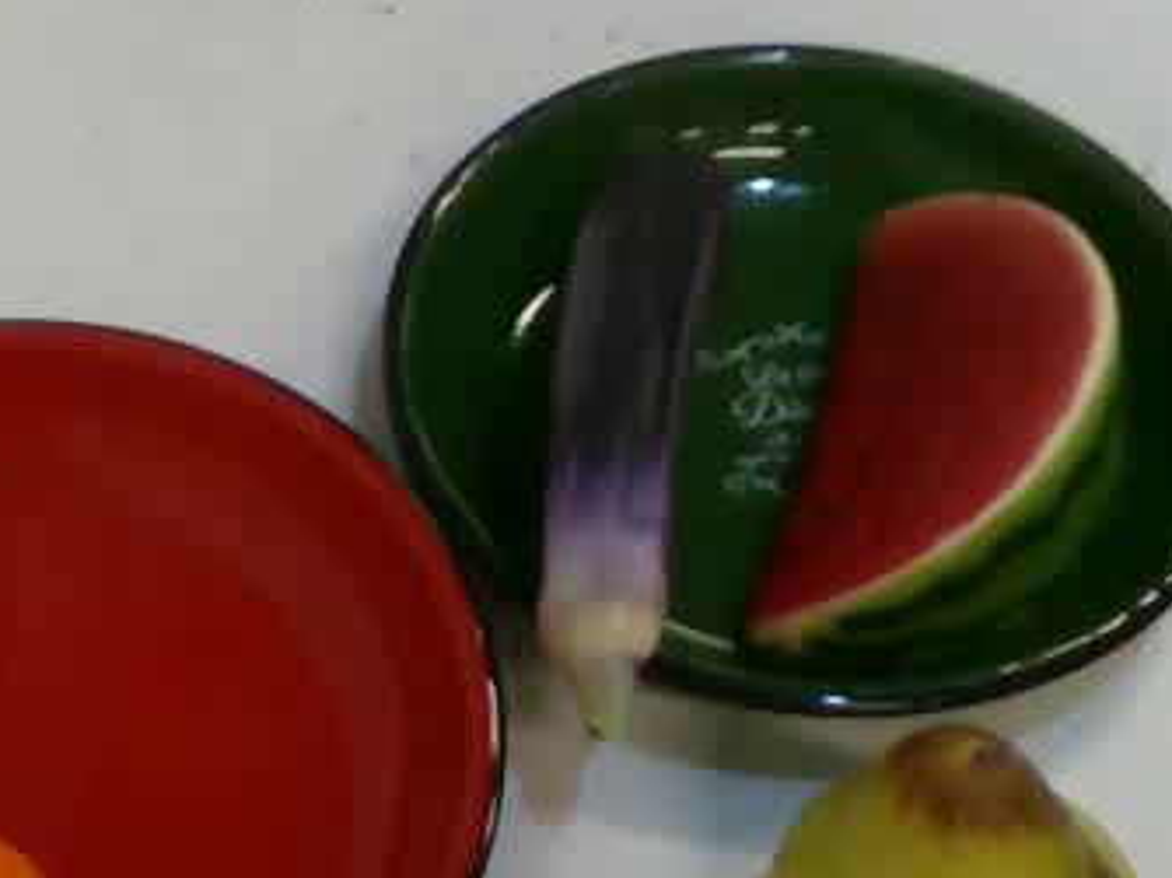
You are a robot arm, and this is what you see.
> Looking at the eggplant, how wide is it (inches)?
1.2
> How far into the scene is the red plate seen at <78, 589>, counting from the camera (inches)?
21.2
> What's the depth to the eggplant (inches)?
21.5
